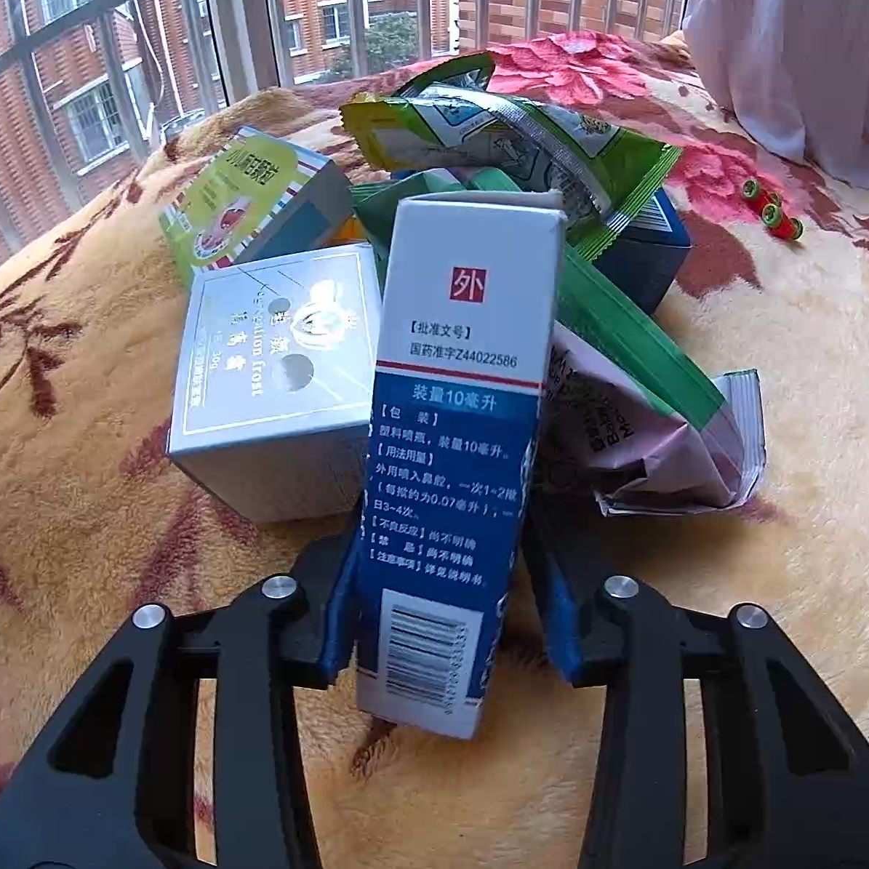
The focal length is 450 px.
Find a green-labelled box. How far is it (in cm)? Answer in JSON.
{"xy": [246, 201], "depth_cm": 18.4}
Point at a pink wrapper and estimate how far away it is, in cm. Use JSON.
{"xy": [639, 448], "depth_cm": 10.5}
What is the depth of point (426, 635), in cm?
8.0
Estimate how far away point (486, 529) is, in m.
0.076
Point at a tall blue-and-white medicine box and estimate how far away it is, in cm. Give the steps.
Position in the image: (457, 361)
Opposite edges: (367, 448), (531, 469)
Size in the image = √((531 − 367)² + (469 − 448)²) = 165 px
Real size ≈ 2.9 cm
Distance from the camera = focal length × real size ÷ size in the image = 450 × 2.9 ÷ 165 = 7.9 cm
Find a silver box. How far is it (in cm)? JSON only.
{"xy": [275, 375], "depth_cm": 10.4}
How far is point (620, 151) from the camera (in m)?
0.156
